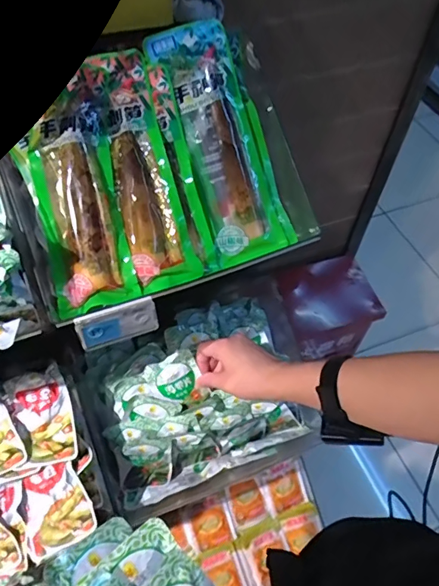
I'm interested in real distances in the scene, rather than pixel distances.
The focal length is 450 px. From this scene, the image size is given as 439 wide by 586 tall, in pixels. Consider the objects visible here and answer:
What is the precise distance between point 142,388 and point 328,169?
712 mm

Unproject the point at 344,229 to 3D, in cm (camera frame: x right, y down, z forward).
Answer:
(33.1, -16.8, 119.7)

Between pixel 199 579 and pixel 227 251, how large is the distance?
1.083 ft

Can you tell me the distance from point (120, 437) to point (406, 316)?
1564mm

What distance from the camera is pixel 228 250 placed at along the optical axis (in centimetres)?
53.2

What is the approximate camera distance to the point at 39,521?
1.709ft

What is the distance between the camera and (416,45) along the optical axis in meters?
0.799

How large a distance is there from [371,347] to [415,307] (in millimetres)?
245

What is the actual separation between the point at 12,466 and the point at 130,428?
0.157 metres

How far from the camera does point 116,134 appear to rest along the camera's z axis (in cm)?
49.5

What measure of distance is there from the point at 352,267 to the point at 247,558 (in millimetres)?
762

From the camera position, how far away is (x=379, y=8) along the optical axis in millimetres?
730

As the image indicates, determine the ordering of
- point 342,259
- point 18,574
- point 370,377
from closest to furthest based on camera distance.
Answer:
point 370,377, point 18,574, point 342,259

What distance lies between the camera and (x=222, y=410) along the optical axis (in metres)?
0.640

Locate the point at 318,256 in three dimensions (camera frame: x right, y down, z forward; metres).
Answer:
(0.273, -0.100, 1.249)

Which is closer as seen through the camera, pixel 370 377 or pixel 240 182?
pixel 370 377

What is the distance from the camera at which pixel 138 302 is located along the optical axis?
17.84 inches

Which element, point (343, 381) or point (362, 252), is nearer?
point (343, 381)

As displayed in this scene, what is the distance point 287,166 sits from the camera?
0.533 m

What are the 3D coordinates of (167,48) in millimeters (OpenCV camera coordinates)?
(-55, -259, 481)

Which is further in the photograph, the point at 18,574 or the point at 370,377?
the point at 18,574

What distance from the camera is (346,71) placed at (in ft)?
2.843

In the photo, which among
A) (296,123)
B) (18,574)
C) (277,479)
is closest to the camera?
(18,574)
